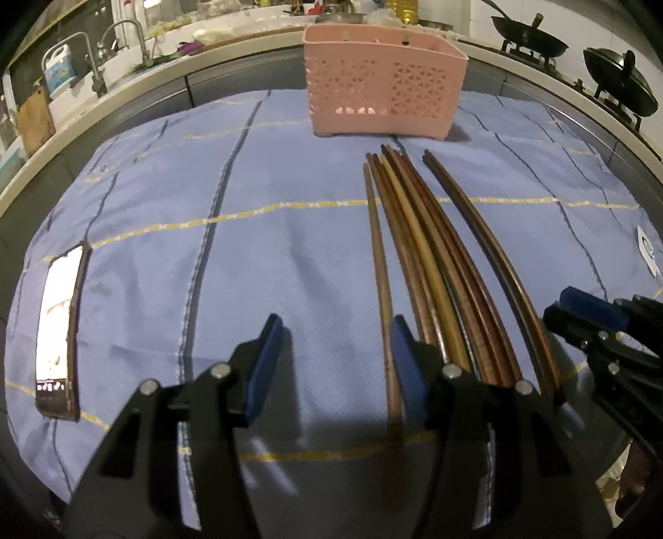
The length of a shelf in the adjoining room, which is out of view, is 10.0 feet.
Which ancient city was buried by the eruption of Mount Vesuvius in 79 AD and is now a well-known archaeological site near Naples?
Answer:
Pompeii
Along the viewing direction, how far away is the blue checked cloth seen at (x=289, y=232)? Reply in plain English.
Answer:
About 16.6 cm.
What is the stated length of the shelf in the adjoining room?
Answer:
The stated length of the shelf is 10.0 feet.
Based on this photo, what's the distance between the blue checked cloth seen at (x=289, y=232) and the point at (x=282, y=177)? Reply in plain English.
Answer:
Somewhere around 6.3 cm.
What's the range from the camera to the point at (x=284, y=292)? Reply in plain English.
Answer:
I'd estimate 14.1 cm.
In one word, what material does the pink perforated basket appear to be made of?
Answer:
Plastic
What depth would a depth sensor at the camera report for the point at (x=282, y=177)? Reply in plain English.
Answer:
20.0 cm from the camera.
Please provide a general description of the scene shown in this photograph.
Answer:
The photograph shows a kitchen-like setting in which a table covered with a blue cloth bearing yellow and dark lines holds a bundle of thin sticks, a pink perforated basket and a smartphone. Black gripper fingers with blue tips reach in from the lower edge. A counter with curved faucets and dark pans is visible in the background.
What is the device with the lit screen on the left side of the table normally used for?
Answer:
Making calls and sending messages.
